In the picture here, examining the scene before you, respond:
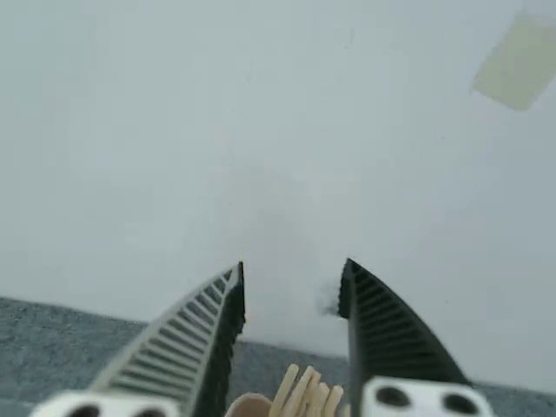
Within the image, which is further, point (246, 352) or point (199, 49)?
point (246, 352)

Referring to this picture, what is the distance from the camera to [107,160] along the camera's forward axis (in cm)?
32.8

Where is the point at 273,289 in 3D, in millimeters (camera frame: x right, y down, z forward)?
(-4, 88, 422)

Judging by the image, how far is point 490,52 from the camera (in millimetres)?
291

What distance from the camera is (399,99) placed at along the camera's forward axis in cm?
30.9

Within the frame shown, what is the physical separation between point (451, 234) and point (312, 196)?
5.81 inches

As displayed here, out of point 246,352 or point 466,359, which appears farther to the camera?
point 466,359

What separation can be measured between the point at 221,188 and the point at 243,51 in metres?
0.12

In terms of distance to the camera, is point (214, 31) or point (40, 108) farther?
point (40, 108)

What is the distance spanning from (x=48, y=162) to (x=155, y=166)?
0.09 m

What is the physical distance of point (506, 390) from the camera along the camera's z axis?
1.781ft

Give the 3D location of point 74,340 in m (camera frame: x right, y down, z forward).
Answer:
(-0.203, 0.133, 0.394)

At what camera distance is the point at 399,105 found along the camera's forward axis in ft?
1.02

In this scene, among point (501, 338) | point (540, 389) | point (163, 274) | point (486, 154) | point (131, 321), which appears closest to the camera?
point (486, 154)

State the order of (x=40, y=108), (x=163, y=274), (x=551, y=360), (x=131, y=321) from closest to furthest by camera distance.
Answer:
1. (x=40, y=108)
2. (x=163, y=274)
3. (x=131, y=321)
4. (x=551, y=360)

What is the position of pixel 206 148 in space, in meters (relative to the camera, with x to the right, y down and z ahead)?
(-0.059, -0.050, 0.326)

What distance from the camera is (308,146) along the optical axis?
1.077ft

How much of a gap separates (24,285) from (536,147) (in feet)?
1.64

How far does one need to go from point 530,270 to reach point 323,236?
0.757ft

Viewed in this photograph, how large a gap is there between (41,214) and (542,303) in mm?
538

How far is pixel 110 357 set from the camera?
15.49 inches

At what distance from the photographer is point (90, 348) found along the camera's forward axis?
394 millimetres

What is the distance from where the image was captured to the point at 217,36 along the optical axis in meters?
0.28
